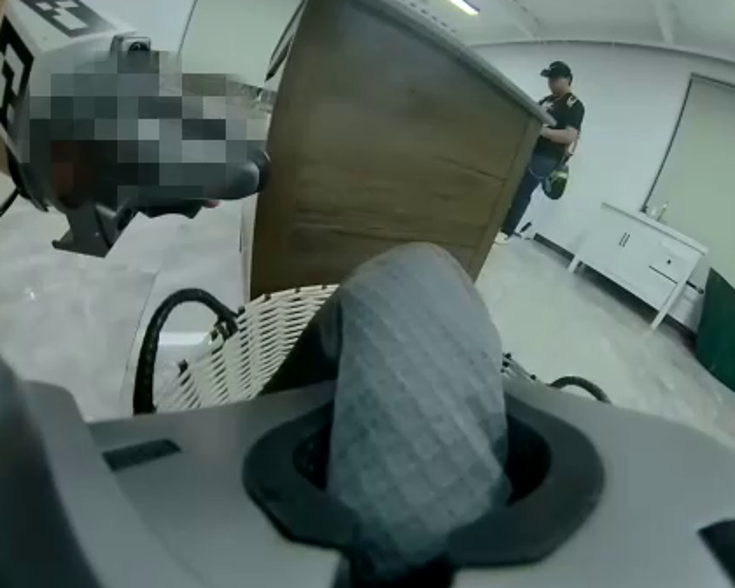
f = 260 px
Is it the spot at pixel x=559, y=266 or the spot at pixel x=445, y=175 that's farther from the camera?
The spot at pixel x=559, y=266 lies farther out.
Is it the spot at pixel x=331, y=91 or the spot at pixel x=280, y=336 that's farther from the camera?
The spot at pixel x=280, y=336 lies farther out.
Is it the spot at pixel x=223, y=48 or the spot at pixel x=622, y=72 that's farther from the camera?
The spot at pixel x=223, y=48 lies farther out.
Depth to the spot at pixel x=378, y=30, please.
About 21.2 cm.
Using depth, how far is the spot at pixel x=331, y=91 from the spot at pixel x=223, y=48?
Around 515.5 cm.
